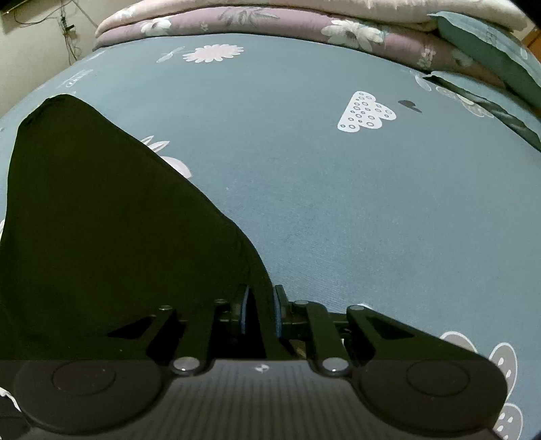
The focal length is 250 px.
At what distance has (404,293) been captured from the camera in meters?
0.16

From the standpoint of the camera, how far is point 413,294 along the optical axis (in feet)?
0.53

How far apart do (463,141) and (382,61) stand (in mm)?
331

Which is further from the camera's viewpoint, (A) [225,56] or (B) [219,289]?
(A) [225,56]

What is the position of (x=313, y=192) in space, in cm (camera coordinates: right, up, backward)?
(4.5, 3.6, -21.6)

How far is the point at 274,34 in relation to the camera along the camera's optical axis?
0.56m

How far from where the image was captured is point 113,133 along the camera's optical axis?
0.26m

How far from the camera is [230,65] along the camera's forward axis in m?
0.41

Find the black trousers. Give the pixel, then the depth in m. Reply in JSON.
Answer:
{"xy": [101, 220], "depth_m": 0.191}

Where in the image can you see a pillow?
[490, 50]

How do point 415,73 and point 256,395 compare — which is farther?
point 415,73

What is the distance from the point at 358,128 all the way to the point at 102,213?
11.55 inches

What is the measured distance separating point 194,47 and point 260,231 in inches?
23.97

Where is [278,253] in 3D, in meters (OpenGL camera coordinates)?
(0.012, -0.014, -0.187)

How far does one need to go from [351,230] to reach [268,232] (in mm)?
67

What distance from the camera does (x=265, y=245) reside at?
0.19 metres

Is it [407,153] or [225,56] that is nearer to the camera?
[407,153]

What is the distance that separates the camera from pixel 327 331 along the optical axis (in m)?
0.07

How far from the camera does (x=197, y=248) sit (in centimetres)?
16.5
